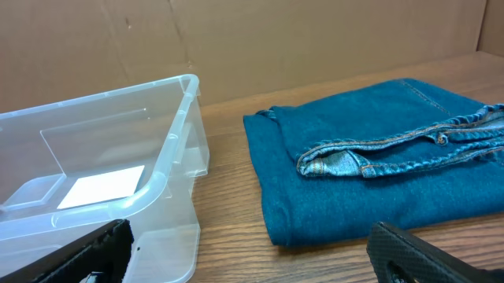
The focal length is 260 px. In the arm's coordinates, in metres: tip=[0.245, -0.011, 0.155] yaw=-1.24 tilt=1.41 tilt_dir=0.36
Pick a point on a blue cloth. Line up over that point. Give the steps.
Blue cloth: pixel (361, 153)
Going straight down, the gripper lands: below the image
Gap right in the image: about 0.107 m
Gap up in the image: about 0.173 m
Image right, in the arm's axes = (cos(yaw), sin(yaw)) = (cos(-1.24), sin(-1.24)) = (0.325, -0.946)
Image up, in the arm's axes = (-sin(yaw), cos(yaw)) = (0.946, 0.325)
Move = gap right * image right + gap up * image up = 0.107 * (0.325, -0.946) + 0.173 * (0.946, 0.325) = (0.198, -0.045) m
Goal = tip + move = (0.245, -0.011) + (0.198, -0.045) = (0.443, -0.056) m
Length of the move = sqrt(0.198^2 + (-0.045)^2) = 0.203 m
Lined up before moving (within 0.02 m)? 0.203 >= 0.02, so no
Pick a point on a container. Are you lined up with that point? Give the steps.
Container: pixel (100, 134)
Going straight down, the gripper lands: below the image
Gap right in the image: about -0.282 m
Gap up in the image: about 0.307 m
Image right, in the arm's axes = (cos(yaw), sin(yaw)) = (cos(-1.24), sin(-1.24)) = (0.325, -0.946)
Image up, in the arm's axes = (-sin(yaw), cos(yaw)) = (0.946, 0.325)
Move = gap right * image right + gap up * image up = -0.282 * (0.325, -0.946) + 0.307 * (0.946, 0.325) = (0.199, 0.367) m
Goal = tip + move = (0.245, -0.011) + (0.199, 0.367) = (0.444, 0.356) m
Length of the move = sqrt(0.199^2 + 0.367^2) = 0.417 m
Lined up (within 0.02 m)? 0.417 >= 0.02, so no
